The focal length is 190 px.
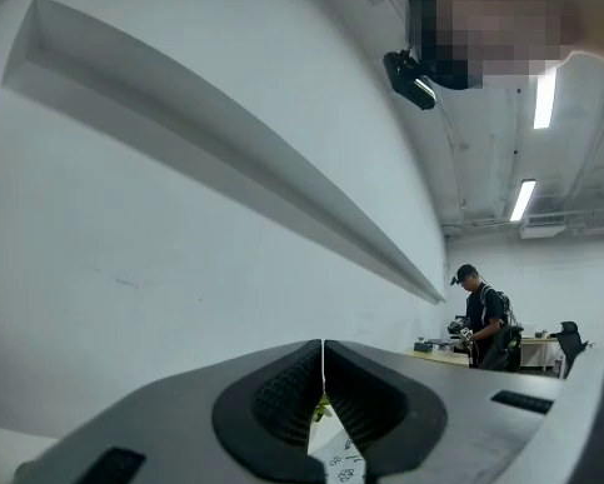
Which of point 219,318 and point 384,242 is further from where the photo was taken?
point 384,242

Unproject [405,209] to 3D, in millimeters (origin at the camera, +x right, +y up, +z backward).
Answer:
(752, 244, -1249)

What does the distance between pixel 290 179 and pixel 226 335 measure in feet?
1.732

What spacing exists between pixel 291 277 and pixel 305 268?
74 mm

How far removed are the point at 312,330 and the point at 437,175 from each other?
284.2 centimetres

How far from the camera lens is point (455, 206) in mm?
2770

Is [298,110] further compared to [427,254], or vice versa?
[427,254]

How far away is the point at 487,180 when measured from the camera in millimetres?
2170

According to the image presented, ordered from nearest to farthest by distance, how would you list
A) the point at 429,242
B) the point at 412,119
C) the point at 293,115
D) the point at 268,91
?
the point at 268,91, the point at 293,115, the point at 412,119, the point at 429,242

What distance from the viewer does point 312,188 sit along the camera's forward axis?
2.205 feet

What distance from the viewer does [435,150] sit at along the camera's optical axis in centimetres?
193.7

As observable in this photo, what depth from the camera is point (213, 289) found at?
1.534 feet

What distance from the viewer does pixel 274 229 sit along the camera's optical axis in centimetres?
62.7

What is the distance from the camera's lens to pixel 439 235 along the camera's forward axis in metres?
2.908

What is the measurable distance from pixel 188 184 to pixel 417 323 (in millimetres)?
2439

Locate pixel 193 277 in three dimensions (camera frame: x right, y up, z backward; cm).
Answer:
(-27.0, -8.4, -43.6)

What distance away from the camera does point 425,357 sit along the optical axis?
1.250 meters

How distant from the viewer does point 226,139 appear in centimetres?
50.4

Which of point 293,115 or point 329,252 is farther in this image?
point 329,252

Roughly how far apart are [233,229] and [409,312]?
186.0 centimetres

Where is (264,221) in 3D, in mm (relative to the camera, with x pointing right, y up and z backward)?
(-120, 64, -601)

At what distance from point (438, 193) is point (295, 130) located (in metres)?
3.115

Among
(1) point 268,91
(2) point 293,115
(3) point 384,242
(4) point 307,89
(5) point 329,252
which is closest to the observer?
(1) point 268,91
